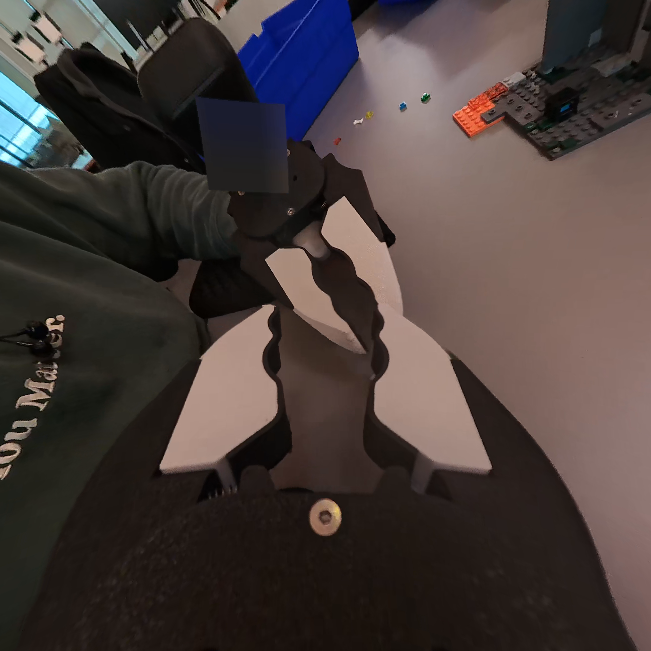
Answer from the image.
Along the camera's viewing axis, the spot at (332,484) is 7.7 inches out.
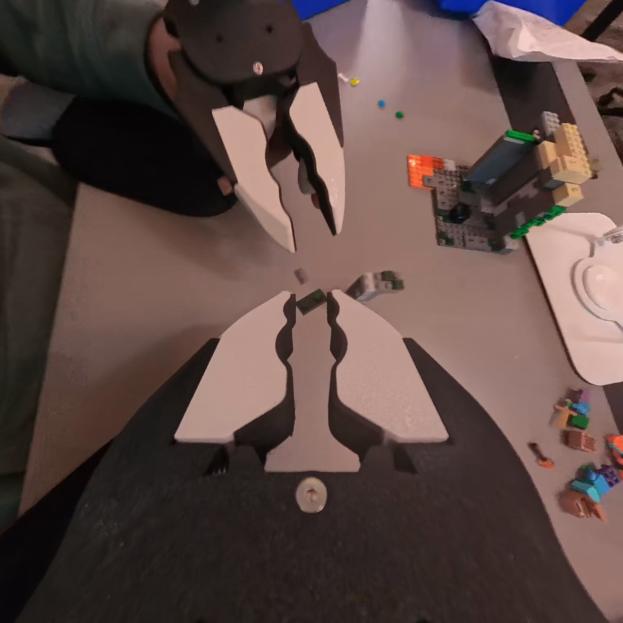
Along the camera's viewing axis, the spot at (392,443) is 2.5 inches out.
